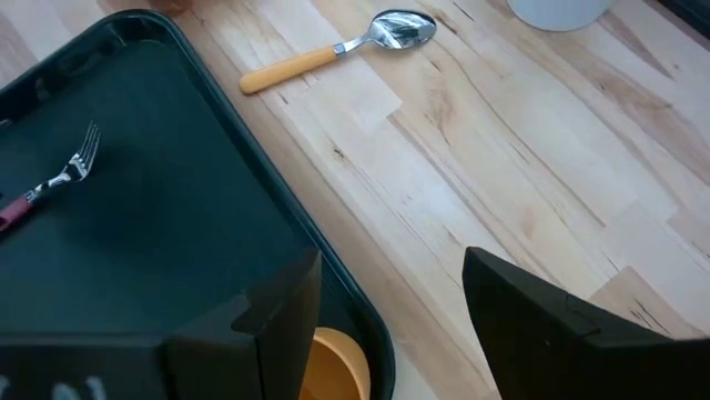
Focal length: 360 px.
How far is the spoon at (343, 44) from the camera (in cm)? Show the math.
True size ≈ 16.5 cm
Edge pixels: (264, 68), (432, 19)
Size in pixels = sqrt((432 - 264)^2 + (68 - 19)^2) = 175 px
Distance = focal length * true size / size in pixels = 360 * 16.5 / 175 = 33.9 cm
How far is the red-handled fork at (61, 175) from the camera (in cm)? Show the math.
True size ≈ 12.2 cm
Edge pixels: (6, 229), (99, 139)
Size in pixels = sqrt((99 - 6)^2 + (229 - 139)^2) = 129 px
Distance = focal length * true size / size in pixels = 360 * 12.2 / 129 = 34.0 cm
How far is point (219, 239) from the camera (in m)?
0.315
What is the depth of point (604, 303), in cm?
26.8
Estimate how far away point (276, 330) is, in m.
0.067
